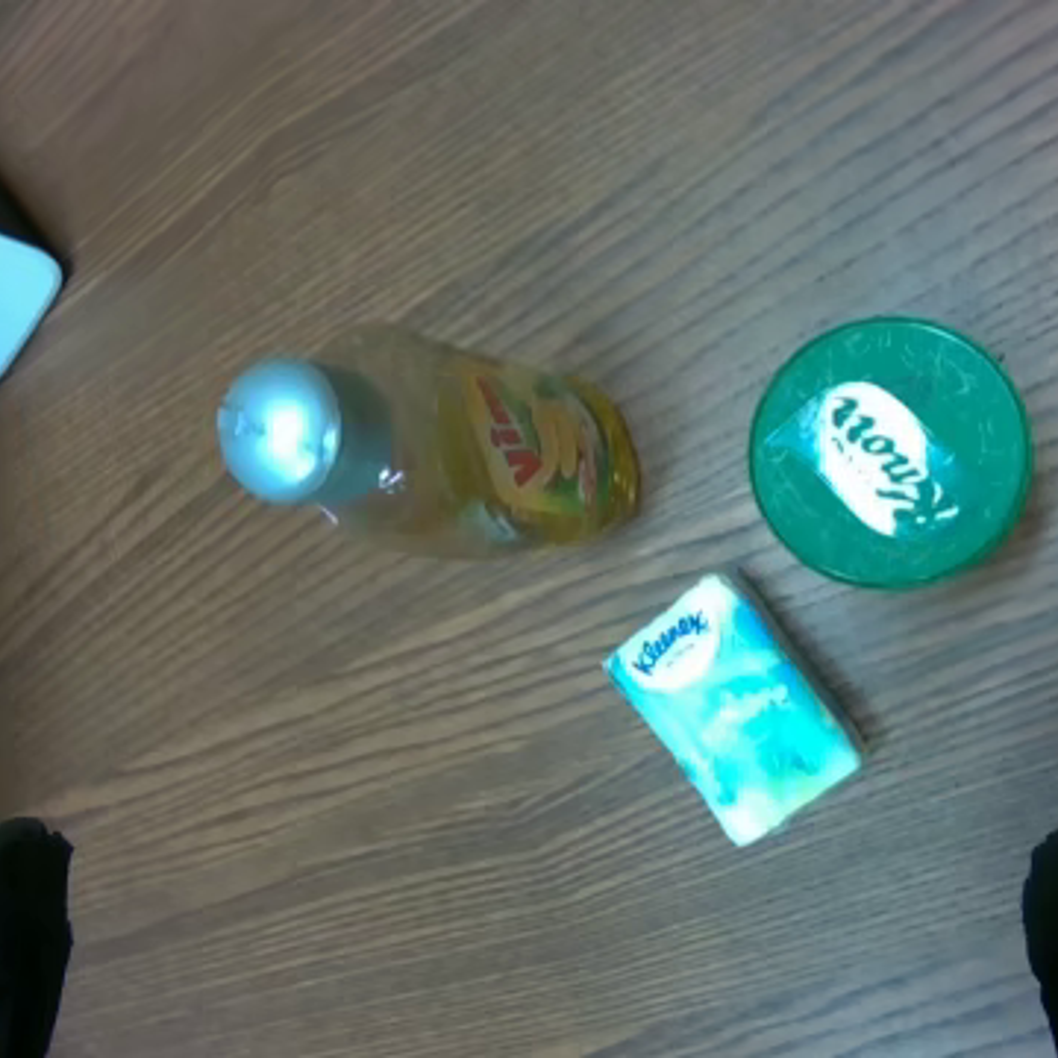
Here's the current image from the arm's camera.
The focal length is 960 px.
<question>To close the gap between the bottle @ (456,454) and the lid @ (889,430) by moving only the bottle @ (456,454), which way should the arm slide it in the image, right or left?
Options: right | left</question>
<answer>right</answer>
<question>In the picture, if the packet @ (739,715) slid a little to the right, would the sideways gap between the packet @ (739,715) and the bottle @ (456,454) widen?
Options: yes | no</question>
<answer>yes</answer>
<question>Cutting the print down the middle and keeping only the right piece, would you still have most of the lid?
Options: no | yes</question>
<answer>yes</answer>
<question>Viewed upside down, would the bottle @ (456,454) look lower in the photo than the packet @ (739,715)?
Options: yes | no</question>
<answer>yes</answer>
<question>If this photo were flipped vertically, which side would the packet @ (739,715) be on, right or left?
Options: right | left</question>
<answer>right</answer>
